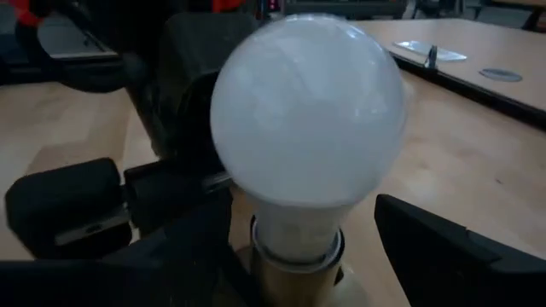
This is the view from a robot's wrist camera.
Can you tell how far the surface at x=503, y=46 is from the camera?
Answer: ~0.704 meters
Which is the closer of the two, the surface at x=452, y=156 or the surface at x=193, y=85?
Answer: the surface at x=193, y=85
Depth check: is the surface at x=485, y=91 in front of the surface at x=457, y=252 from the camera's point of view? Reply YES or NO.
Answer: NO
